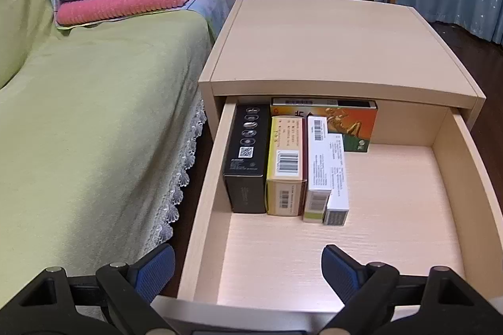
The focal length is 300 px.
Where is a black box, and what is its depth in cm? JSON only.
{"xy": [246, 153], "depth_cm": 34.2}
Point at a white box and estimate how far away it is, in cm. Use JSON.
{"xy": [336, 210], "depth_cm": 33.2}
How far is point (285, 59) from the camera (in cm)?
37.7
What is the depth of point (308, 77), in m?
0.345
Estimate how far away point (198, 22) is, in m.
0.758
